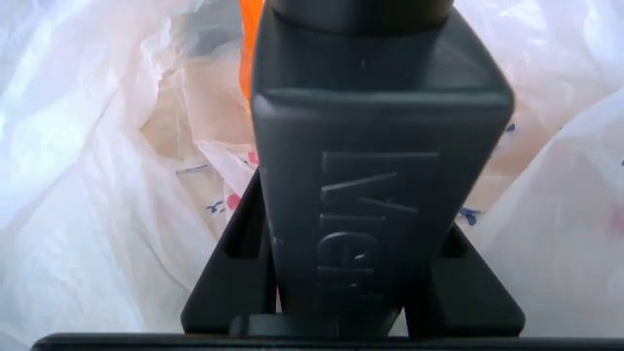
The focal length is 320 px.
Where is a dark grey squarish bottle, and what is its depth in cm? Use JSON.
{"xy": [382, 96], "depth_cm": 4.3}
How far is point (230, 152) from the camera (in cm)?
17.1
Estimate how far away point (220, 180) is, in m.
0.16
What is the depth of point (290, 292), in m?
0.08
